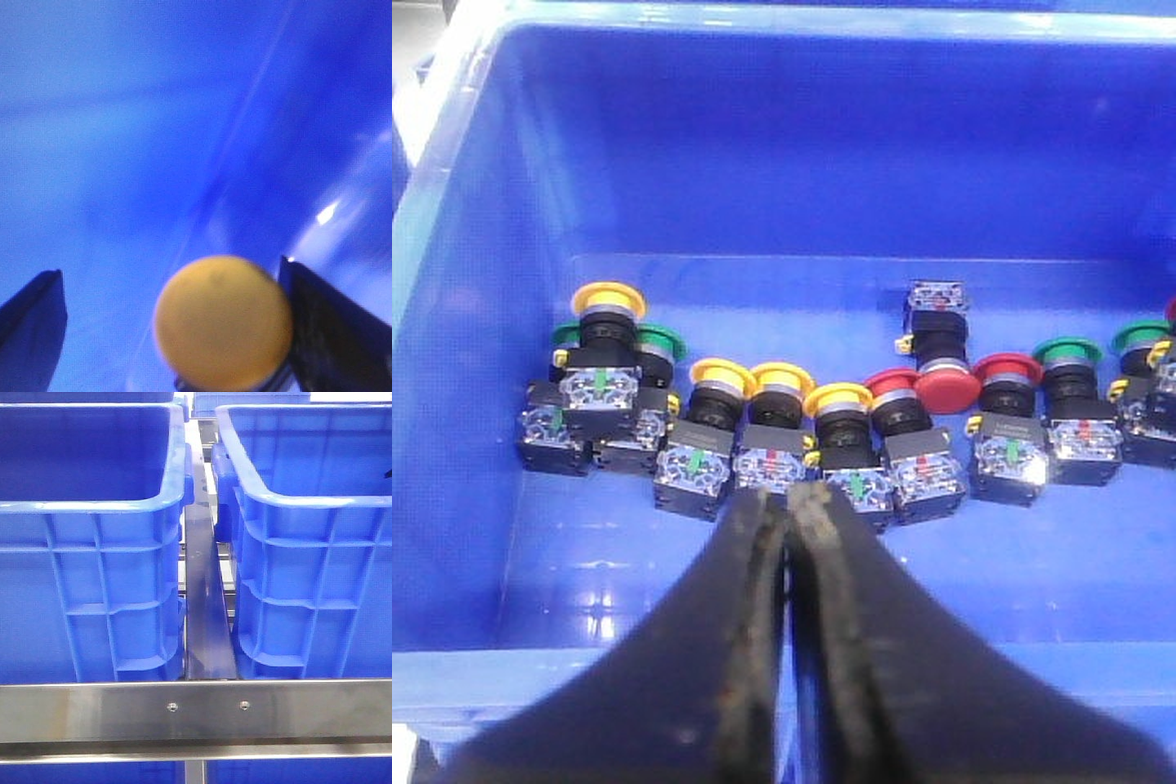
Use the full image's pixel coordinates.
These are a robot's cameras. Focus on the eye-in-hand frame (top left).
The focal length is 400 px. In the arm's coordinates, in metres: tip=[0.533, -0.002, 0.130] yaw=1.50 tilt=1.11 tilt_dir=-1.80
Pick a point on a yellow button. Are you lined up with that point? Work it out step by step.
Yellow button: at (221, 322)
Where the gripper would land, going straight down: (172, 296)
Offset right in the picture ≈ 0.019 m
Offset up in the picture ≈ 0.000 m
Picture right, in the arm's axes = (cos(yaw), sin(yaw)) = (cos(1.50), sin(1.50)) = (0.071, 0.997)
Picture up, in the arm's axes = (-sin(yaw), cos(yaw)) = (-0.997, 0.071)
Move = offset right × picture right + offset up × picture up = 0.019 × (0.071, 0.997) + 0.000 × (-0.997, 0.071) = (0.001, 0.019) m
New position = tip + move = (0.533, -0.002) + (0.001, 0.019) = (0.534, 0.017) m
Distance to move = √(0.001² + 0.019²) = 0.019 m
Lined up (within 0.02 m)? 0.019 < 0.02, so yes
